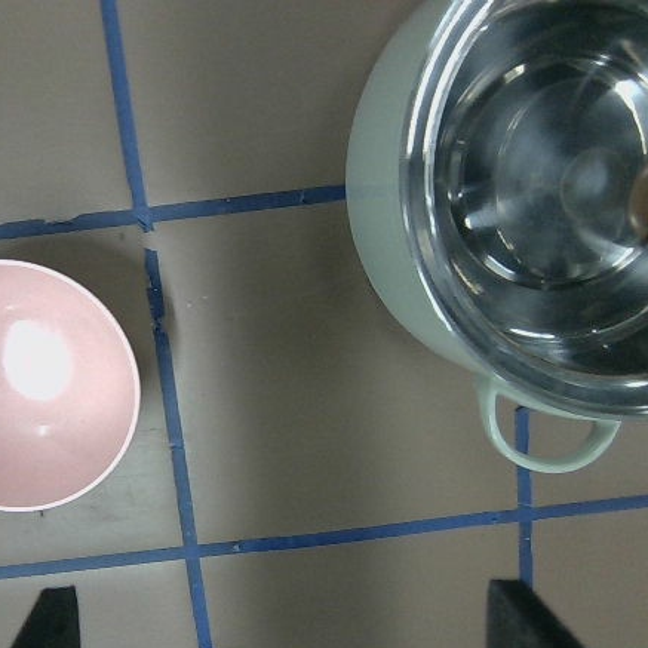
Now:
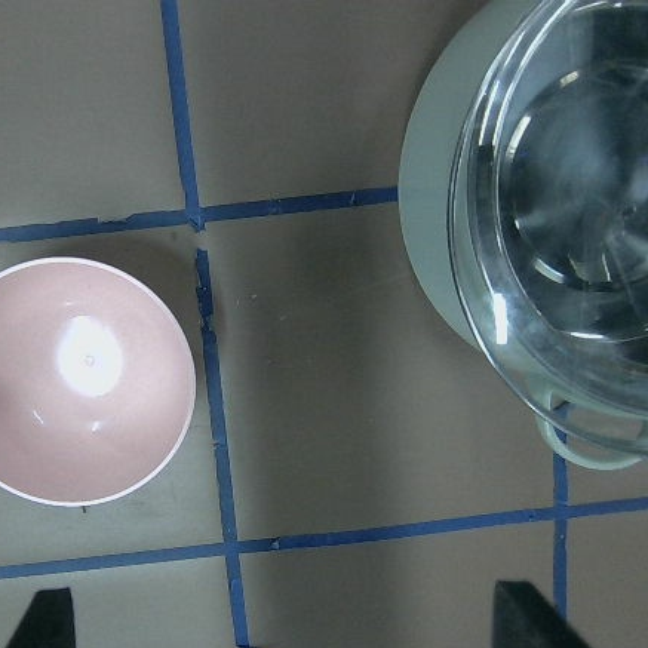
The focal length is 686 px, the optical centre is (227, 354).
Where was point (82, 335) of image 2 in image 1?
[27, 338]
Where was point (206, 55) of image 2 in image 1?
[150, 53]
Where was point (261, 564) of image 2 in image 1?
[223, 567]
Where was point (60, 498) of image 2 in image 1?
[10, 504]
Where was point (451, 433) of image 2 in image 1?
[409, 434]
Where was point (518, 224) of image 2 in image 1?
[468, 221]
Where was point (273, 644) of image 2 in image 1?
out of view
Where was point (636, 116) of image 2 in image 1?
[586, 110]
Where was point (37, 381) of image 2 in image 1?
out of view
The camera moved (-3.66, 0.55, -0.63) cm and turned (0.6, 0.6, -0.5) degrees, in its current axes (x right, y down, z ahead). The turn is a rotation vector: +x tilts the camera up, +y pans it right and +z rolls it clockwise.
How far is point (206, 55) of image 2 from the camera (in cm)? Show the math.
Match in image 1: (150, 53)
Lens distortion: small
With the camera's turn undone = (150, 53) rotated by (-0.6, -0.6, 0.5) degrees = (146, 60)
Parallax in x = 146 - 206 = -60 px
Pixels from centre = 146 - 227 = -81 px
Depth = (focal length × move right - pixels from centre × move ahead) / parallax = (686 × (-3.66) - (-81) × (-0.63)) / (-60) = (-2510.76 - 51.03) / (-60) = -2561.79 / (-60) = 42.7 cm
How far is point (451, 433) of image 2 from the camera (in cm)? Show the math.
Match in image 1: (409, 434)
Lens distortion: small
With the camera's turn undone = (409, 434) rotated by (-0.6, -0.6, 0.5) degrees = (401, 443)
Parallax in x = 401 - 451 = -50 px
Pixels from centre = 401 - 227 = 174 px
Depth = (focal length × move right - pixels from centre × move ahead) / parallax = (686 × (-3.66) - 174 × (-0.63)) / (-50) = (-2510.76 - (-109.62)) / (-50) = -2401.14 / (-50) = 48.0 cm
